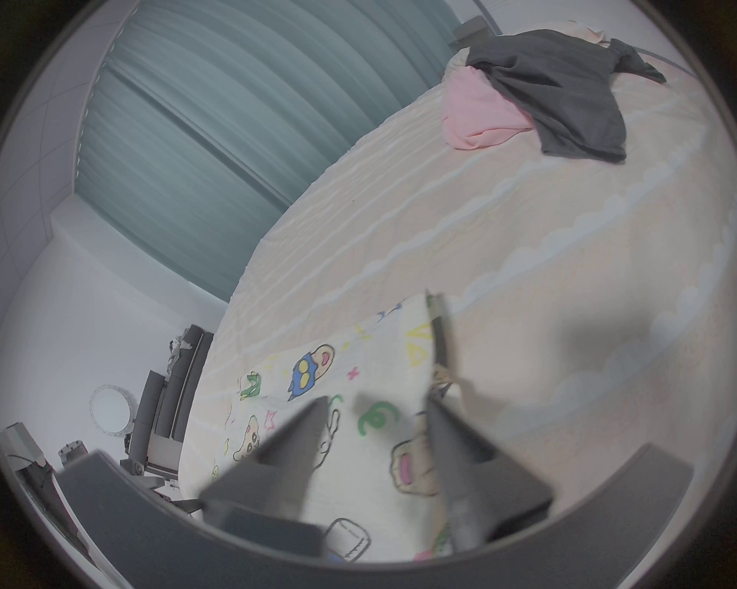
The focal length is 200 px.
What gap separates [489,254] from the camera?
0.12 m

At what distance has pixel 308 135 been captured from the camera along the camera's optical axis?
1.01 metres

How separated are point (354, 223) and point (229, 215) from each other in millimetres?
1589

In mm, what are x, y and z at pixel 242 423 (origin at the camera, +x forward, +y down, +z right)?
(167, 136, -133)

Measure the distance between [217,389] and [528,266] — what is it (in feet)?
1.92

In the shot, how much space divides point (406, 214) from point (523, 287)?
0.15 m

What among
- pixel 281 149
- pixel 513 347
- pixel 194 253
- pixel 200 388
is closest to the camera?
pixel 513 347

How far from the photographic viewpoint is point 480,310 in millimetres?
108

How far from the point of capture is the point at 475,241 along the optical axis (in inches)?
5.24

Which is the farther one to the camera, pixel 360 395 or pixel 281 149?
pixel 281 149

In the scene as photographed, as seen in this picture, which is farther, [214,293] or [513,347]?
[214,293]

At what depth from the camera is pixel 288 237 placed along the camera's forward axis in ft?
1.94

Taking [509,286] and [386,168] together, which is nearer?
[509,286]

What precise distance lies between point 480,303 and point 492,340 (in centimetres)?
2.4

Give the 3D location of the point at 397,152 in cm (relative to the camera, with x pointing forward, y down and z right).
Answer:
(35.9, -30.0, 6.2)

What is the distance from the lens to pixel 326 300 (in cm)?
23.0

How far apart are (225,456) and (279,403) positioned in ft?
0.38

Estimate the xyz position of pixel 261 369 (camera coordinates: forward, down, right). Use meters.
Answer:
(0.207, 0.086, -0.123)

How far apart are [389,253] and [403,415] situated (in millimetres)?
146

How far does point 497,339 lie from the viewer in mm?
94

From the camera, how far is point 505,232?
11.8 centimetres

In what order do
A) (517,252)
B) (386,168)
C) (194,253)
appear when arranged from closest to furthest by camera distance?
(517,252) < (386,168) < (194,253)

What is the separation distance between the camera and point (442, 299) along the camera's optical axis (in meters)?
0.13
